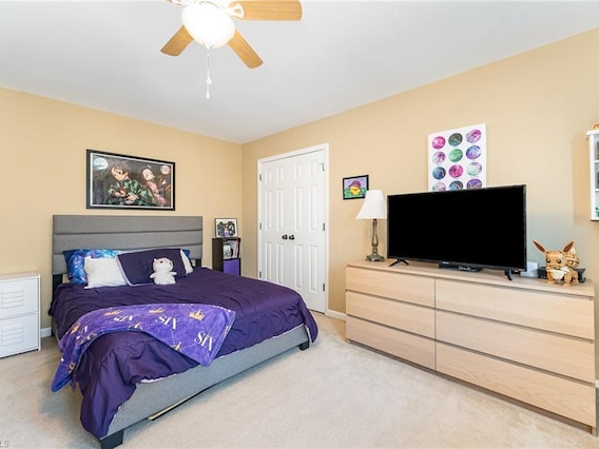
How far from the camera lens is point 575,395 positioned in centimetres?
170

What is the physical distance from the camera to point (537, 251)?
227cm

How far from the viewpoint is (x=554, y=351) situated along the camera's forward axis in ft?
5.84

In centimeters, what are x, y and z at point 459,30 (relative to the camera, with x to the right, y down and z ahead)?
(112, -136, 205)

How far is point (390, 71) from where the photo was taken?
8.53 ft

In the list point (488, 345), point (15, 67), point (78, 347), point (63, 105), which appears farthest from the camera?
point (63, 105)

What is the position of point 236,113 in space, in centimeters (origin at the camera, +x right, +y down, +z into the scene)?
(-76, -134, 355)

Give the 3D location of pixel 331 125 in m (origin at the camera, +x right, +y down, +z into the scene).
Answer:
(0.40, -1.24, 3.68)

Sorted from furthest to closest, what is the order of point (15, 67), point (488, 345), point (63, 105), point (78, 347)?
point (63, 105)
point (15, 67)
point (488, 345)
point (78, 347)

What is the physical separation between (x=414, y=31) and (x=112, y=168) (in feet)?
11.3

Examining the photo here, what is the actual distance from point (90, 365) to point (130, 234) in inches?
89.4

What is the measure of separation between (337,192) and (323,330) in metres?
1.63

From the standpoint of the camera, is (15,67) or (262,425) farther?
(15,67)

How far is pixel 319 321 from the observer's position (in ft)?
11.6

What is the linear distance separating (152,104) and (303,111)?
67.3 inches

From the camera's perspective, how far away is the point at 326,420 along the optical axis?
1800mm

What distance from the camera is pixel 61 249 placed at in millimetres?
3114

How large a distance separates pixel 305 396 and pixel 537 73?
2.98m

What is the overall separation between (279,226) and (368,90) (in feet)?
7.12

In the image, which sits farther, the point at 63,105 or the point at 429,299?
the point at 63,105

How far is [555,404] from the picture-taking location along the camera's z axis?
1.77 m

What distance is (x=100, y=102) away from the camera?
322 centimetres

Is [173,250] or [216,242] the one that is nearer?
[173,250]
